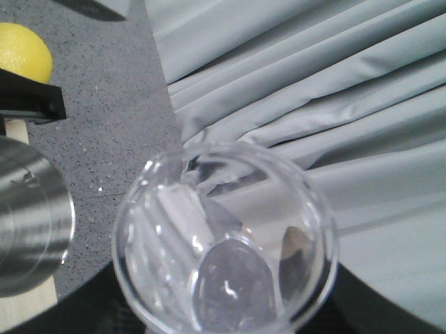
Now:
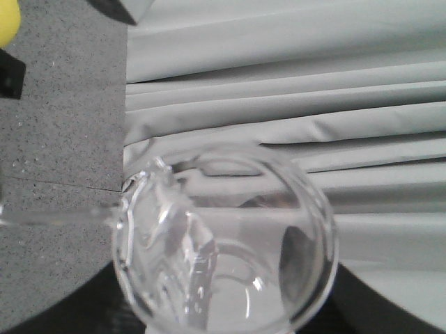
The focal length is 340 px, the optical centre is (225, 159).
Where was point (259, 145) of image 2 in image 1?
[308, 102]
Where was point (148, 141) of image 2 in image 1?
[203, 132]
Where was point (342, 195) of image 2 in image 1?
[415, 126]
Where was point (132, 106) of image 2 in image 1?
[179, 104]
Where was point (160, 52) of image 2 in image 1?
[188, 44]
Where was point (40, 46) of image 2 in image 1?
[80, 76]
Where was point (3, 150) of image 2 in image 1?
[78, 176]
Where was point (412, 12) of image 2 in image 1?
out of view
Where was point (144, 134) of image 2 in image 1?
[197, 127]
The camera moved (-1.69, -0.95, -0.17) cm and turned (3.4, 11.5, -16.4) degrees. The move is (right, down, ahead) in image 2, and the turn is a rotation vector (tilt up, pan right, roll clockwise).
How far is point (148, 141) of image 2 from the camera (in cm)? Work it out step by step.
Match in image 1: (203, 132)
Lens distortion: small
Without the rotation = (203, 132) rotated by (-3.4, -11.5, 16.4) degrees = (140, 136)
Disparity in x = 140 - 148 = -8 px, too small to triangulate
Depth by eye ≈ 62.9 cm
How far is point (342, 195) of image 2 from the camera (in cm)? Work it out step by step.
Match in image 1: (415, 126)
Lens distortion: small
Without the rotation = (415, 126) rotated by (-3.4, -11.5, 16.4) degrees = (333, 189)
Disparity in x = 333 - 342 = -9 px, too small to triangulate
Depth by eye ≈ 53.7 cm
